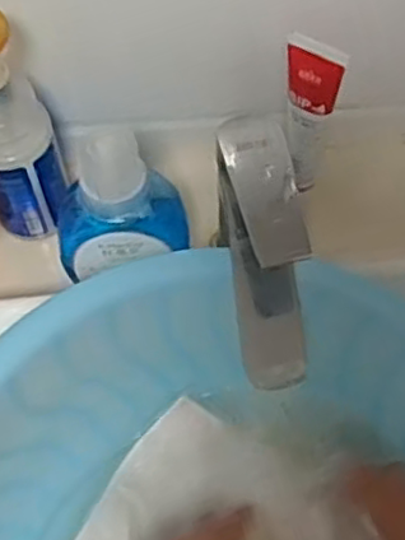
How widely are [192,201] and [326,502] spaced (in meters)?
0.243

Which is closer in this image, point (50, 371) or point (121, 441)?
point (50, 371)

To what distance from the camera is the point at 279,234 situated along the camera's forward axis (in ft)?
1.466

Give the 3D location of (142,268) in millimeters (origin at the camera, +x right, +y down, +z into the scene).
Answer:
(-35, -2, 485)

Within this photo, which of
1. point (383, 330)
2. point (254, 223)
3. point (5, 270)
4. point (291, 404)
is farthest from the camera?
point (5, 270)

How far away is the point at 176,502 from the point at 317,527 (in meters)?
0.092

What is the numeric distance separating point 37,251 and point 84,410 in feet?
0.557

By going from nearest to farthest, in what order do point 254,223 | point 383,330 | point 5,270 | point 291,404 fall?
point 254,223 < point 383,330 < point 291,404 < point 5,270

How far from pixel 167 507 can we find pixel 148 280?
0.504 ft

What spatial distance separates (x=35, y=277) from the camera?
644 mm

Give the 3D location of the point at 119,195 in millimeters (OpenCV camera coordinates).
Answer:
(-48, -45, 477)

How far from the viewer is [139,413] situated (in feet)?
1.805

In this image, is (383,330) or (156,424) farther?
(156,424)

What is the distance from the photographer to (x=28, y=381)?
1.497 ft

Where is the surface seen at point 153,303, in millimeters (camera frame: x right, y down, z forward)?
(-29, 19, 492)

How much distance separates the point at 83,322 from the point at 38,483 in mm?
116

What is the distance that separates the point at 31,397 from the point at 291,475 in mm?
182

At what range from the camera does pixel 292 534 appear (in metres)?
0.531

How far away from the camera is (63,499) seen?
0.538 metres

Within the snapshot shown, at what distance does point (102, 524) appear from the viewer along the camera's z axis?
0.519 meters

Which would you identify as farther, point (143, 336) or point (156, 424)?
point (156, 424)

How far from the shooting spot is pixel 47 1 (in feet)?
1.801

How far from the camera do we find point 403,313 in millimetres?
502
